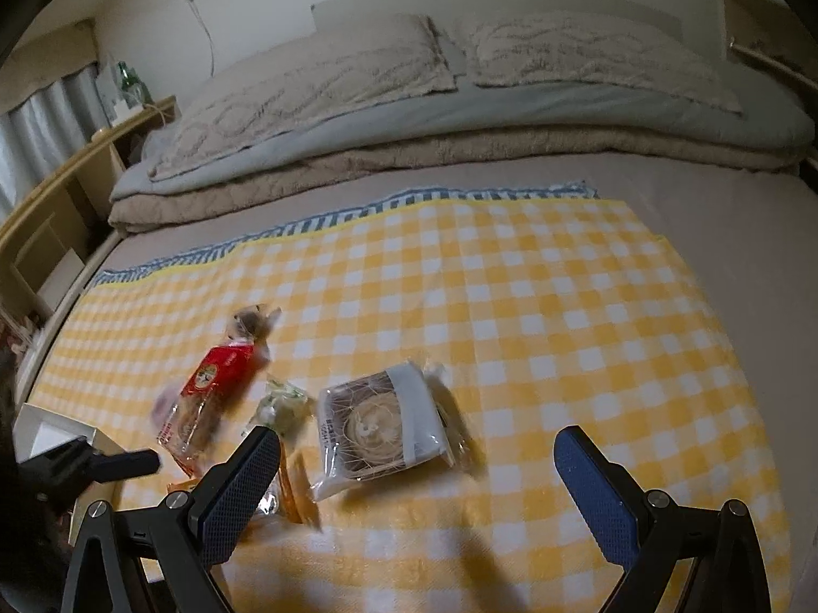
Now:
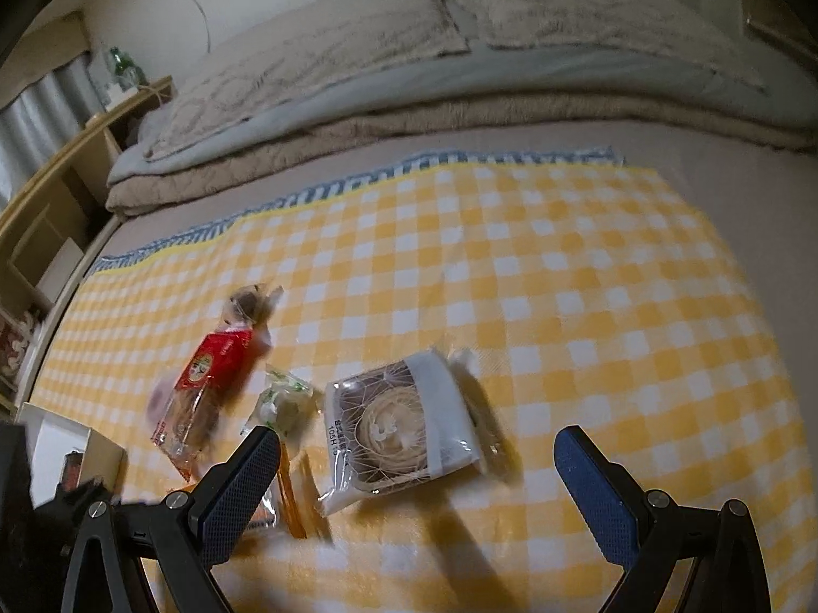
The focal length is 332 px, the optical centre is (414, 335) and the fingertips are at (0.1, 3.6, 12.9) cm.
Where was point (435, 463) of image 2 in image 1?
[409, 455]
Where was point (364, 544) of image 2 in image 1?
[349, 529]
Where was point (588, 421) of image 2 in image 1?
[548, 426]
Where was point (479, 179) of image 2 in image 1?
[458, 215]
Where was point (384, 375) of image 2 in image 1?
[369, 383]
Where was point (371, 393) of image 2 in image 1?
[358, 397]
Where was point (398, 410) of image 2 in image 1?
[380, 412]
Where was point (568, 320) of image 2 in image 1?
[531, 339]
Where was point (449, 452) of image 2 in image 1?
[421, 445]
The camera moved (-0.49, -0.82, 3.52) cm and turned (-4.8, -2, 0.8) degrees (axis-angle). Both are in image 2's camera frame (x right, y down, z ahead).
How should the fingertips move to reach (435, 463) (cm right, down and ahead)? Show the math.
In image 1: (409, 455)
Lens distortion: small
Corrected for the turn = (409, 455) rotated by (4.8, 2, -0.8) degrees = (422, 424)
Parallax in y = 424 - 463 = -39 px
Pixels from centre = 424 - 335 = 89 px
Depth = (focal length · move down - pixels from centre · move ahead) / parallax = (332 · (-0.82) - 89 · 3.52) / (-39) = (-272.24 - 313.28) / (-39) = -585.52 / (-39) = 15.0 cm
Right of the camera ≈ 1.0 cm
Down from the camera ≈ 6.1 cm
From the fingertips = (right, down, depth) - fingertips = (1.0, 6.1, 15.0) - (0.1, 3.6, 12.9) = (0.9, 2.5, 2.1) cm
If I closed now, would that point be between the fingertips? no
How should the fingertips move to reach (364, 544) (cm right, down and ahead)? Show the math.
In image 1: (349, 529)
Lens distortion: large, but it mostly cancels out here
Corrected for the turn = (349, 529) rotated by (4.8, 2, -0.8) degrees = (366, 493)
Parallax in y = 493 - 544 = -51 px
Pixels from centre = 493 - 335 = 158 px
Depth = (focal length · move down - pixels from centre · move ahead) / parallax = (332 · (-0.82) - 158 · 3.52) / (-51) = (-272.24 - 556.16) / (-51) = -828.4 / (-51) = 16.2 cm
Right of the camera ≈ -2.9 cm
Down from the camera ≈ 12.1 cm
From the fingertips = (right, down, depth) - fingertips = (-2.9, 12.1, 16.2) - (0.1, 3.6, 12.9) = (-3.0, 8.5, 3.3) cm
If I closed now, would that point be between the fingertips? no
